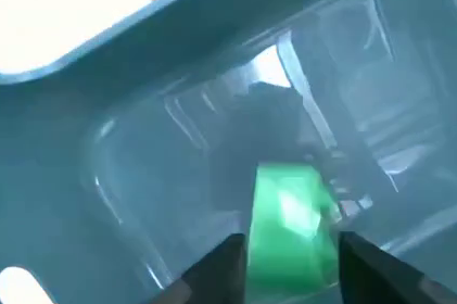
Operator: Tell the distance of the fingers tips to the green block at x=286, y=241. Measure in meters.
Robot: About 0.007 m straight-line.
